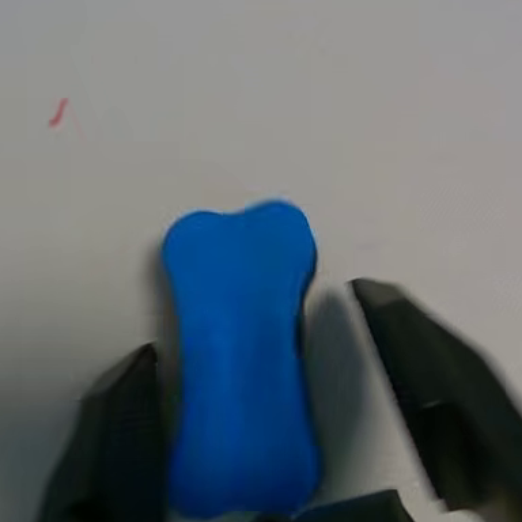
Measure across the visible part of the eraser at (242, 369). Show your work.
Actual size ≈ 7.2 cm
Edges: (236, 211), (248, 510)
Size in pixels = √((248 − 236)² + (510 − 211)²) = 299 px
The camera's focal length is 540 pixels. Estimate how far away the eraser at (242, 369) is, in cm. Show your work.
Depth = focal length × actual size / size in pixels = 540 × 7.2 / 299 = 13.0 cm
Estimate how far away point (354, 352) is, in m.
0.152
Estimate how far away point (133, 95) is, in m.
0.171
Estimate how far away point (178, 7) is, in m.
0.176
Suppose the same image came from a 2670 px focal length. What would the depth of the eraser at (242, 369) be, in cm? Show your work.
Depth = focal length × actual size / size in pixels = 2670 × 7.2 / 299 = 64.3 cm
